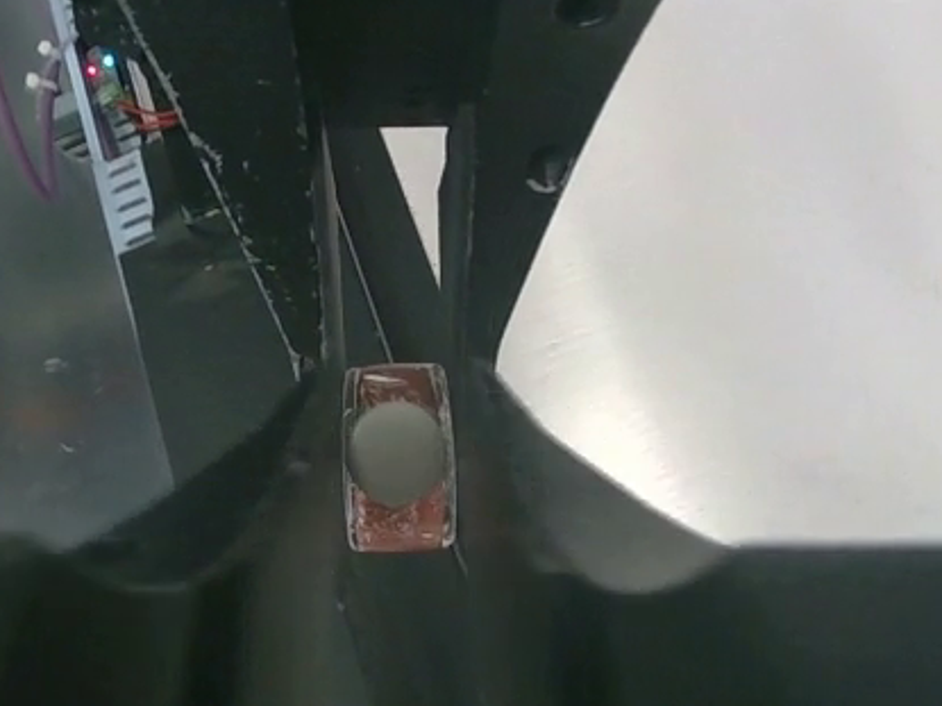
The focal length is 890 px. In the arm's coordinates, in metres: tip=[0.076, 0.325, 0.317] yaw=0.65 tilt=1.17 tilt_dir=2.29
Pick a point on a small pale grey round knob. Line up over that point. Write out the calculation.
Small pale grey round knob: pixel (411, 450)
Going straight down, the gripper lands at: (414, 394)
Offset right in the image ~ 0.002 m
Offset up in the image ~ -0.011 m
Image right, in the arm's axes = (cos(yaw), sin(yaw)) = (cos(0.65), sin(0.65)) = (0.796, 0.605)
Image up, in the arm's axes = (-sin(yaw), cos(yaw)) = (-0.605, 0.796)
Move = offset right * image right + offset up * image up = 0.002 * (0.796, 0.605) + (-0.011) * (-0.605, 0.796) = (0.008, -0.008) m
Goal = tip + move = (0.076, 0.325) + (0.008, -0.008) = (0.084, 0.317) m
Length of the move = sqrt(0.008**2 + (-0.008)**2) = 0.011 m
Lined up before the move (within 0.02 m)? 0.011 < 0.02, so yes
